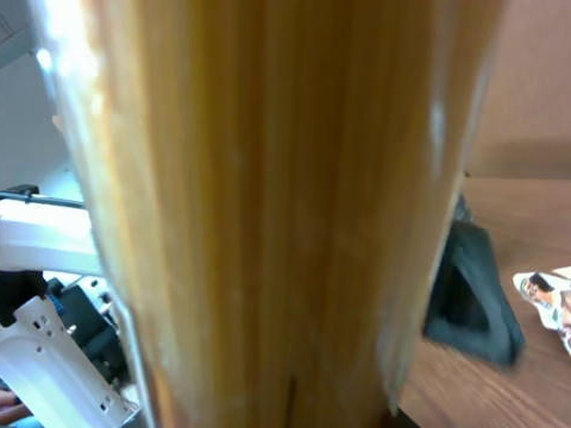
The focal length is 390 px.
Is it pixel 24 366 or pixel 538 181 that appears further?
pixel 538 181

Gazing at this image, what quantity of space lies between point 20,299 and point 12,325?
2.5 cm

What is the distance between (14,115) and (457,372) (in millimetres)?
2574

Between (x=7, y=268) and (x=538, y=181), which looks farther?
(x=538, y=181)

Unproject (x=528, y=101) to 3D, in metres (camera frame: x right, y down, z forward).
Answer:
(0.411, -0.191, 0.665)

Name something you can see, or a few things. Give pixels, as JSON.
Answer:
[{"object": "packet", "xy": [273, 203]}]

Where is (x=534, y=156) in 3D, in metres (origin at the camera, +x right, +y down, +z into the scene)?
(0.458, -0.106, 0.724)

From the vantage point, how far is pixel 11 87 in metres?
2.154

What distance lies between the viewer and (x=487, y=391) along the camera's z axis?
16.96 inches

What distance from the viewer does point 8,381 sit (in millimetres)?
339

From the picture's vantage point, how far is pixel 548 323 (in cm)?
41.2

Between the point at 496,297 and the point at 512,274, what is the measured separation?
48.5 centimetres

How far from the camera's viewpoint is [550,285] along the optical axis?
446 millimetres

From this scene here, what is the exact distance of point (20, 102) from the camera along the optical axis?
7.136ft

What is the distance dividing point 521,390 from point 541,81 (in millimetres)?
473

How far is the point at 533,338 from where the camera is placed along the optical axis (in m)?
0.458

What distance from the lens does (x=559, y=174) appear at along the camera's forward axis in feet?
2.293

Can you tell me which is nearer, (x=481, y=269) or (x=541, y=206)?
(x=481, y=269)
